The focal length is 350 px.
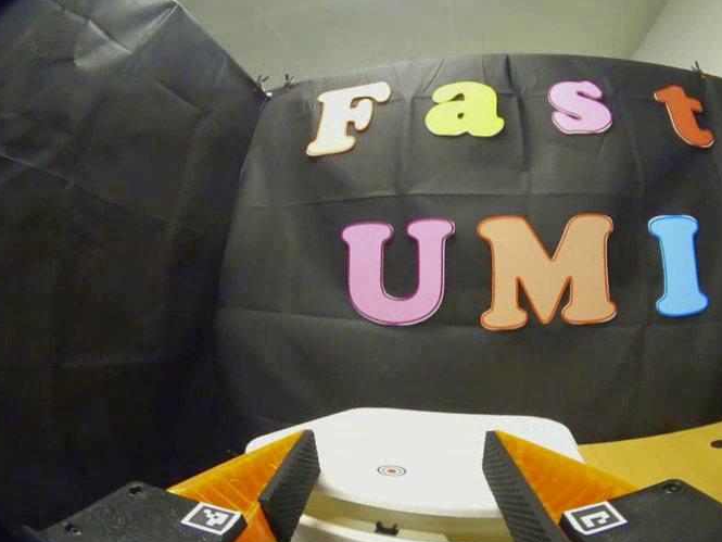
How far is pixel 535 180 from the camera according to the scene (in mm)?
754

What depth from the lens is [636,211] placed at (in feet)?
2.09

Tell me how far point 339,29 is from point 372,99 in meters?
1.36

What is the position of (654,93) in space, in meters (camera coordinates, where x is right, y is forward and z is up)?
(0.872, 0.622, 0.631)

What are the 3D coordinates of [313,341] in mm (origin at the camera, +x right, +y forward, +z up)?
(-132, 905, -215)

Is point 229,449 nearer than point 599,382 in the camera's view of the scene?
No

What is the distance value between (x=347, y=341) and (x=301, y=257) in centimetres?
29.0

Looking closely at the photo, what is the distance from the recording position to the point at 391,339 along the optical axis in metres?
0.83

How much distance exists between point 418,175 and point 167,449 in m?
1.10

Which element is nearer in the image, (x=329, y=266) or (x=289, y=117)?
(x=329, y=266)

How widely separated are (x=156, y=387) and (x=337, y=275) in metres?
0.60

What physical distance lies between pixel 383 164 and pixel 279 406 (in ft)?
2.75

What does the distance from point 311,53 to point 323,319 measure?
209.4 centimetres

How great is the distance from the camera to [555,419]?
656mm

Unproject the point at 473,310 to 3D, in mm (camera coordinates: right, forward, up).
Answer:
(263, 768, -105)

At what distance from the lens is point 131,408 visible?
63.1 cm

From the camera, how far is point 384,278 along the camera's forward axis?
86.0cm

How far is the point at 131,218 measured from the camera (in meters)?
0.65

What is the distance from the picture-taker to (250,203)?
1.03 metres

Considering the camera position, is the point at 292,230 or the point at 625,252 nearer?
the point at 625,252

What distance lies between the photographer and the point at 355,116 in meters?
0.96
